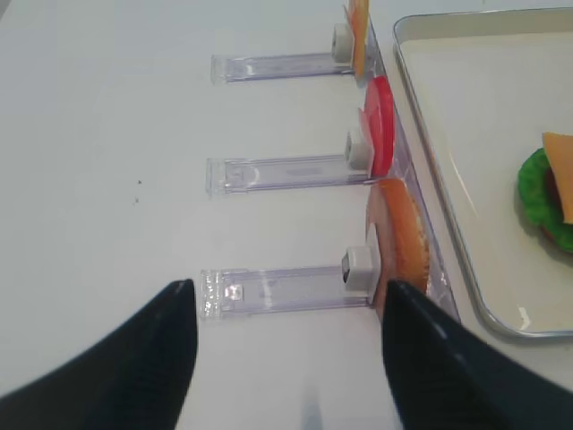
How far does the hand have to reach forward to get level with the cheese? [cm] Number only.
23.1
How far does the hand have to reach forward to get level with the tray at pixel x=488, y=75? [cm] Number only.
37.6
Tell me the sideways offset of the cheese relative to the end effector. [cm] Number only. Count right as positive.
+21.2
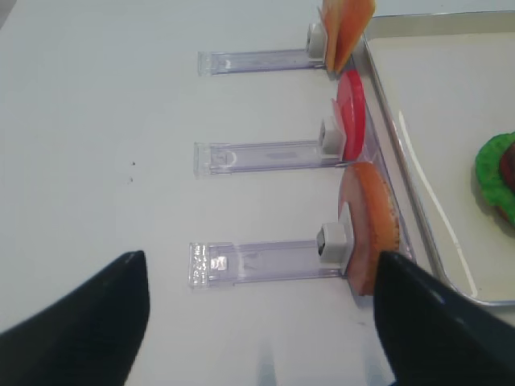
How far does the hand have to reach forward to get level with the tray at pixel x=442, y=67? [cm] Number only.
37.8
Tell me the sideways offset of the tray at pixel x=442, y=67 relative to the end effector. [cm] Number only. Positive means right.
+22.1
